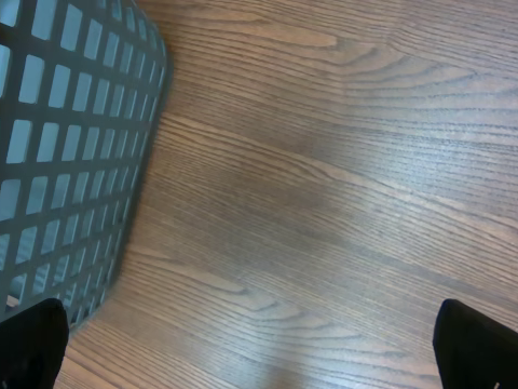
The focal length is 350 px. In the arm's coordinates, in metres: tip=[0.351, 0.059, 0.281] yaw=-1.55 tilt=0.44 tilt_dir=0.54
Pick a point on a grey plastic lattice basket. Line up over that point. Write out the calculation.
Grey plastic lattice basket: pixel (46, 77)
Going straight down, the gripper lands at: (304, 206)
Error right in the picture ≈ -0.138 m
Error up in the picture ≈ 0.091 m
Picture right, in the arm's axes = (cos(yaw), sin(yaw)) = (cos(-1.55), sin(-1.55)) = (0.021, -1.000)
Picture up, in the arm's axes = (-sin(yaw), cos(yaw)) = (1.000, 0.021)
Move = error right × picture right + error up × picture up = -0.138 × (0.021, -1.000) + 0.091 × (1.000, 0.021) = (0.088, 0.140) m
Target = tip + move = (0.351, 0.059) + (0.088, 0.140) = (0.439, 0.199) m
Length of the move = √(0.088² + 0.140²) = 0.165 m
Lined up to begin with (within 0.02 m)? 0.165 ≥ 0.02, so no
